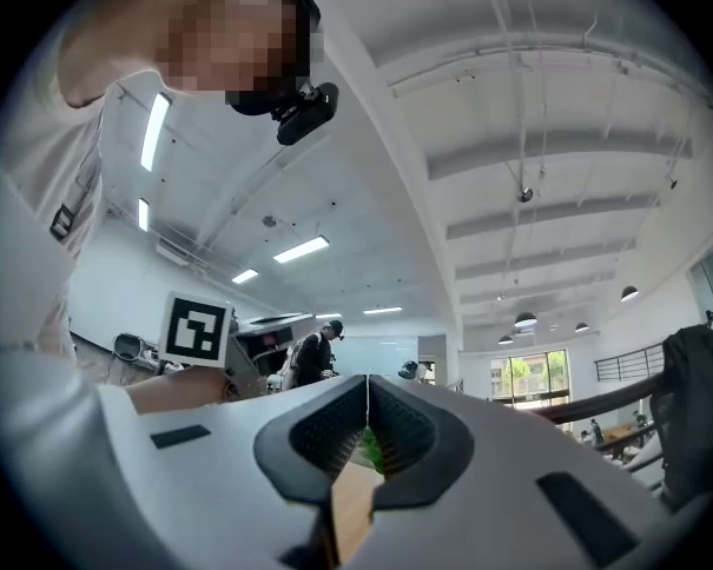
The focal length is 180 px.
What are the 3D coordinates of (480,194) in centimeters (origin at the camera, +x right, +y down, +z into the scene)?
(201.9, -150.9, 239.4)

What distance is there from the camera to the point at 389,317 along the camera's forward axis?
6382 mm

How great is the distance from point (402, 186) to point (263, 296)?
20.939 ft

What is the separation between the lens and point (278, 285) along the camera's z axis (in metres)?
6.466

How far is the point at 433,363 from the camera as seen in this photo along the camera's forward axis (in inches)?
200.68

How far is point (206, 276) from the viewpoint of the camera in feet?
15.117

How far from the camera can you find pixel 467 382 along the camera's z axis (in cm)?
540.2

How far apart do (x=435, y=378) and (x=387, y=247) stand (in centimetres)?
425.1

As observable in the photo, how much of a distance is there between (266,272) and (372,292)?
11.888 feet

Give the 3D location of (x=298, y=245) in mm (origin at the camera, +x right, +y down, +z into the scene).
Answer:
(-920, -629, 2754)

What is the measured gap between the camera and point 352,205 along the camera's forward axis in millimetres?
3003

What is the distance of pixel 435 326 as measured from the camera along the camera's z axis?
5.485 m

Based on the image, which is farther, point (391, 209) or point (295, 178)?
point (295, 178)

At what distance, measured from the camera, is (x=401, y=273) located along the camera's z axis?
482.4 cm

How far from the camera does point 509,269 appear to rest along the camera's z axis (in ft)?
11.716

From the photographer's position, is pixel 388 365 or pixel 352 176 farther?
pixel 388 365

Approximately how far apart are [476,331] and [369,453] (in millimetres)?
7322

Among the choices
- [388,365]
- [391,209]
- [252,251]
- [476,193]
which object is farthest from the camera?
[388,365]

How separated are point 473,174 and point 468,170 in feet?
1.253

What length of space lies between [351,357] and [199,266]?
5941mm

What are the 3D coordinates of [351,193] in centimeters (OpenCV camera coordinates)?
(-8.8, -150.9, 277.3)

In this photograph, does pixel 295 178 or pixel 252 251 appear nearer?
pixel 295 178

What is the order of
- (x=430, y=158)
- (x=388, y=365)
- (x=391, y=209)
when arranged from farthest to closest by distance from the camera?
(x=388, y=365) → (x=430, y=158) → (x=391, y=209)
